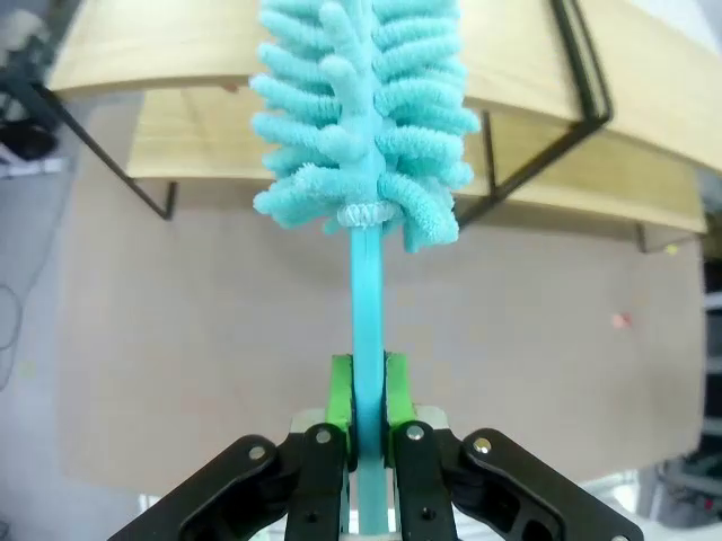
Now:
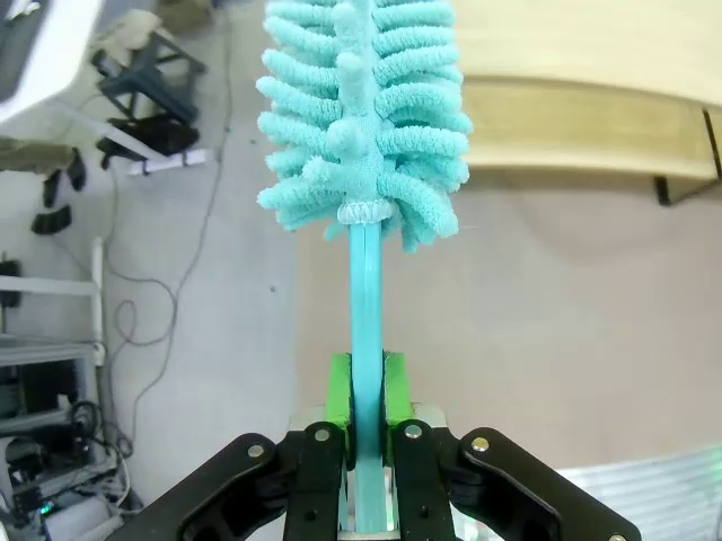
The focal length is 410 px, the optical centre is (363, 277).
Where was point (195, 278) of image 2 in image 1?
[39, 288]
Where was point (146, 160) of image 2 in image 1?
[9, 164]
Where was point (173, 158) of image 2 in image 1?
[32, 164]
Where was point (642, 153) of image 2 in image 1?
hidden
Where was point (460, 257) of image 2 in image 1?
[202, 275]
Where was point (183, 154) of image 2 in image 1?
[41, 162]
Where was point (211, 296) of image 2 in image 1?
[52, 307]
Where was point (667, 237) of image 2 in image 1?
[447, 263]
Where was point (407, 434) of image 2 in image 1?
on the gripper
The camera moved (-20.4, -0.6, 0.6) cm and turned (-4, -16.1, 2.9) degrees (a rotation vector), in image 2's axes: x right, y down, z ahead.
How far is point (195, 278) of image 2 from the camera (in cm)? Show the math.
Match in image 1: (39, 288)
Lens distortion: too large to triangulate
Estimated depth ≈ 157.2 cm
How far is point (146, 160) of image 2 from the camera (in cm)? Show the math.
Match in image 1: (9, 164)
Lens distortion: too large to triangulate
Estimated depth ≈ 163.0 cm
